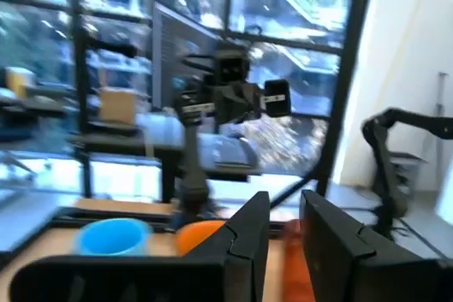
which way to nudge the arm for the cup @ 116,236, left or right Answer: left
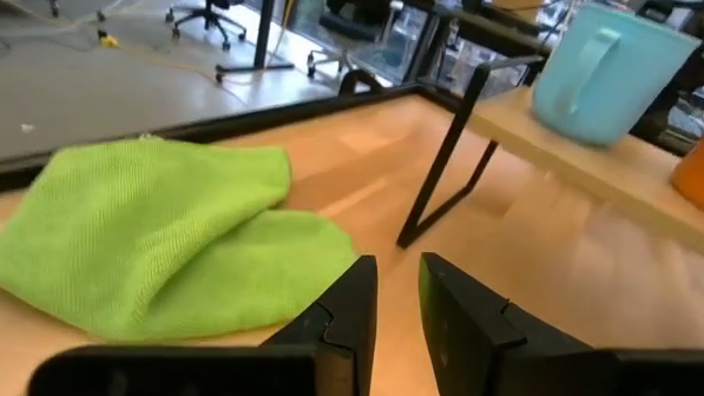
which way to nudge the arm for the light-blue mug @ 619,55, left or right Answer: right
